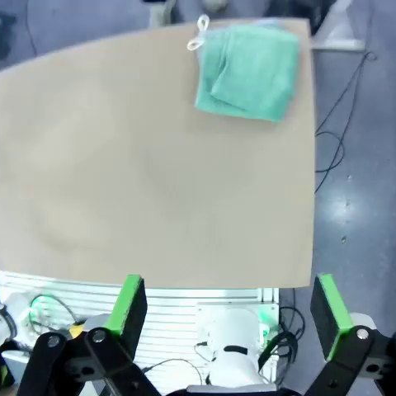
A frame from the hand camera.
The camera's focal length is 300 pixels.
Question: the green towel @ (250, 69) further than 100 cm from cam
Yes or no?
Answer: No

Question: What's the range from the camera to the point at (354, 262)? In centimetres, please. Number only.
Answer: 147.4

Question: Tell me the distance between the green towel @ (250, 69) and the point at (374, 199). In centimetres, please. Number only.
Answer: 122.1

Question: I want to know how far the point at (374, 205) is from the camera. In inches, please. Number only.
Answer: 55.3

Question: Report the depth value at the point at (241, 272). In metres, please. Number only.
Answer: 0.654

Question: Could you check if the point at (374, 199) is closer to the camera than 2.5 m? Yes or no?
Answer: Yes

